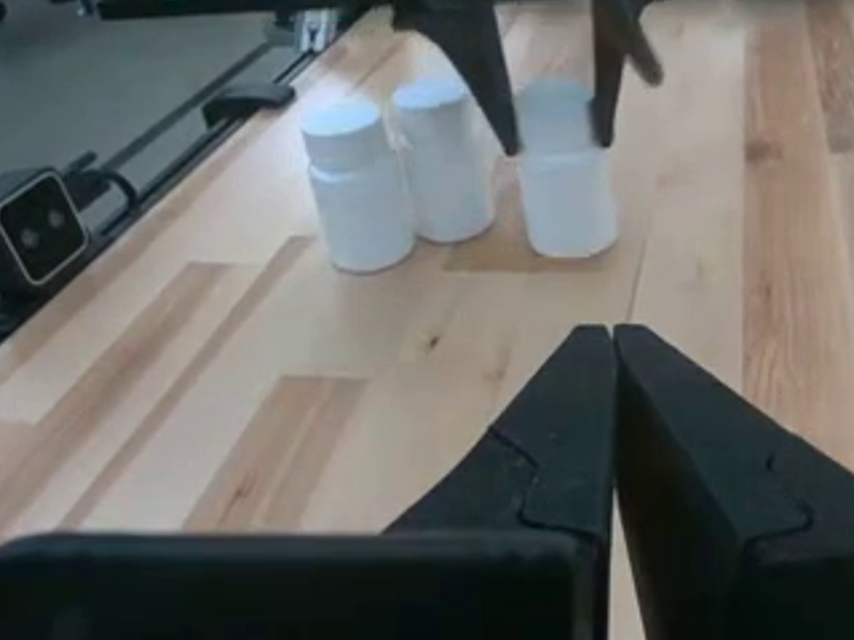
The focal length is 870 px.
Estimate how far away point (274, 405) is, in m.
0.328
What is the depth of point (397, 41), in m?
0.684
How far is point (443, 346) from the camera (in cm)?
34.8
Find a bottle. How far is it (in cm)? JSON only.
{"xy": [368, 234], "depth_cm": 39.0}
